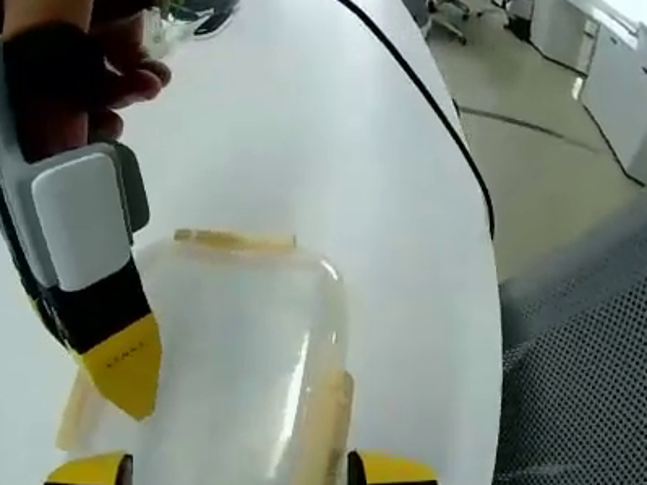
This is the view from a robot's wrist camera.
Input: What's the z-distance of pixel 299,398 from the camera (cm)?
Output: Roughly 18.5cm from the viewpoint.
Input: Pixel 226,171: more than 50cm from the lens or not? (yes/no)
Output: No
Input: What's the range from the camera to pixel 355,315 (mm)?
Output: It's 215mm away.
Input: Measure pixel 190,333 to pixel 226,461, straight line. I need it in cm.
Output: Around 8.8cm, point to point.
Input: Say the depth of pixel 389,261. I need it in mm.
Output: Roughly 238mm.
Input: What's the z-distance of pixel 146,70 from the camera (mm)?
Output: Roughly 116mm.
